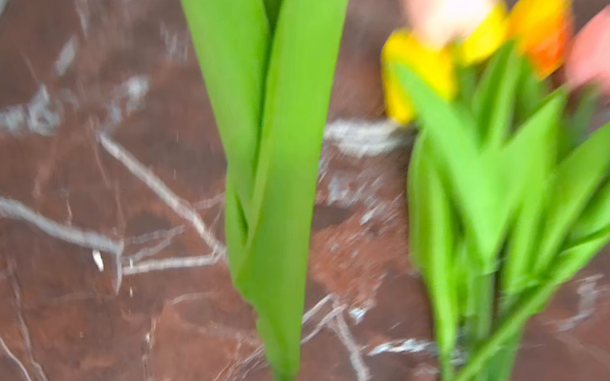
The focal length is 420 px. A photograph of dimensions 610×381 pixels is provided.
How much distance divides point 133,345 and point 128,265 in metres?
0.038

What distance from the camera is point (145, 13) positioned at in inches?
9.43

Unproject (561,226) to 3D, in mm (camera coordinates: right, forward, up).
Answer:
(128, 216, -17)

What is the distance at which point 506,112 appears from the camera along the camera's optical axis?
20.9 centimetres

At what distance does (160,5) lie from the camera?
0.241 meters

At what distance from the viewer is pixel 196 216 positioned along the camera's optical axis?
0.730 ft

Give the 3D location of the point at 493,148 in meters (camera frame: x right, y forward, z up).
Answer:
(0.090, 0.205, 0.019)

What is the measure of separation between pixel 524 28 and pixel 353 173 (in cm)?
11.6

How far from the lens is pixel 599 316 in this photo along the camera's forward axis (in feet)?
0.772

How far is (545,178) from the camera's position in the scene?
0.724 ft

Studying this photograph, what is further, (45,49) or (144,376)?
(45,49)

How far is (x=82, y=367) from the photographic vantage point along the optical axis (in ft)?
0.670

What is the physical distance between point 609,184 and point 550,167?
26 millimetres

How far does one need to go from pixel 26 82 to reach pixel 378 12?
20.5 cm

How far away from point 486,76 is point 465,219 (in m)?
0.069

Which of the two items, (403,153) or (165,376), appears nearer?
(165,376)

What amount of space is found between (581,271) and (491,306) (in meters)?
0.064

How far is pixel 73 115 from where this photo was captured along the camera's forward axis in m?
0.225

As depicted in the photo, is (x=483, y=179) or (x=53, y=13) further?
(x=53, y=13)

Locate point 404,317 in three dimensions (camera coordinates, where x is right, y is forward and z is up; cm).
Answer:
(5.2, 22.3, -6.3)

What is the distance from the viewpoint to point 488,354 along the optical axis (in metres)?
0.205
